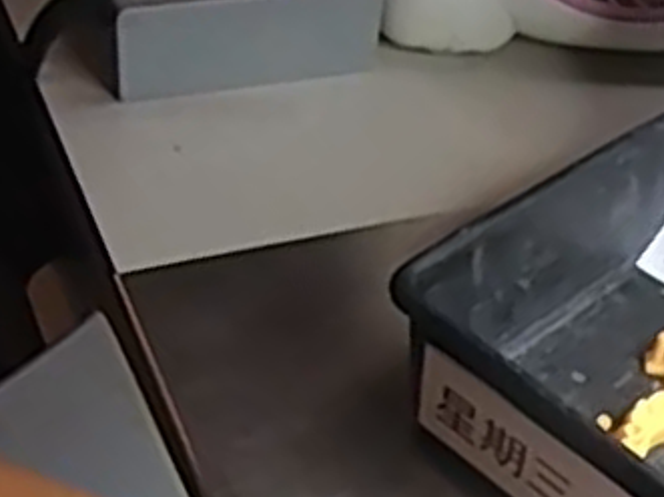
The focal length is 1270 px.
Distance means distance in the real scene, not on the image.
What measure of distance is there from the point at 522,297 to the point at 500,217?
0.138 ft

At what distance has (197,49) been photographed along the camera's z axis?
61.3cm

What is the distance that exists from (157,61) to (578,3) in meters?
0.21

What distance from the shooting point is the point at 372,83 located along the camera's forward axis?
0.64m

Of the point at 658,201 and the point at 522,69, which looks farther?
the point at 522,69

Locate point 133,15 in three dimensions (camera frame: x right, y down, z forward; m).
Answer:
(-0.089, -0.105, 0.584)

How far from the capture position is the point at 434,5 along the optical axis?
64.6 centimetres

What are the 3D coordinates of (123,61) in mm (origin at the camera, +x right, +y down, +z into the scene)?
(-95, -86, 596)

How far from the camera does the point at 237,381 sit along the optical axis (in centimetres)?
47.8

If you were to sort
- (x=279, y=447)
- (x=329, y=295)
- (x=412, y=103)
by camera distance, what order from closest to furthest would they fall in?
(x=279, y=447)
(x=329, y=295)
(x=412, y=103)

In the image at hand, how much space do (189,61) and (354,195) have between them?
0.10 m

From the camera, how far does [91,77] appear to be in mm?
605

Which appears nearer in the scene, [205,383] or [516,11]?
[205,383]

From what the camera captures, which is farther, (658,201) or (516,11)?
(516,11)

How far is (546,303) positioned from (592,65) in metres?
0.22

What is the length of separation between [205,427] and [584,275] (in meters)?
0.17

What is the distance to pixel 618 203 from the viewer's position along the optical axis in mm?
506

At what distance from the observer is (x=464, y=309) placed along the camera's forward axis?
0.45 m

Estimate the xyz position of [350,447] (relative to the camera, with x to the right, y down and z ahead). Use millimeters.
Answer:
(7, 73, 459)

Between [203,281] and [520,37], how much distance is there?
24.7 cm

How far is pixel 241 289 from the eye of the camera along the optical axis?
20.33 inches

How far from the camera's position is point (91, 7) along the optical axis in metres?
0.60

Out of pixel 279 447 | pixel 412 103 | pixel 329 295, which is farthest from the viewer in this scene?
pixel 412 103
